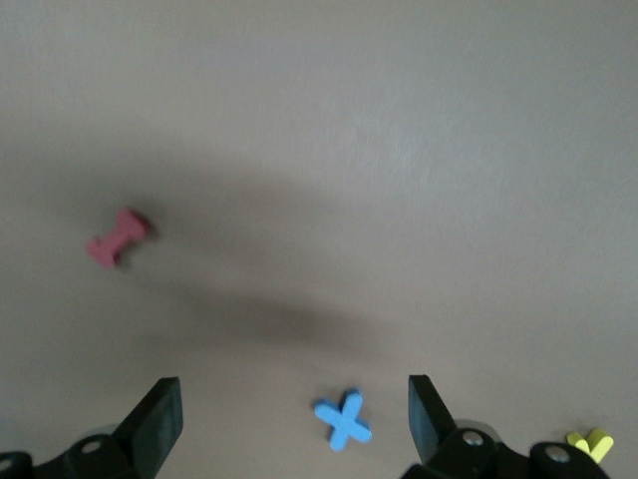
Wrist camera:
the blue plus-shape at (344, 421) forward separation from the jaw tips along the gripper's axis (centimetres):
5
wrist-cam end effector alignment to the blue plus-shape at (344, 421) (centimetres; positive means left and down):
(-2, 5)
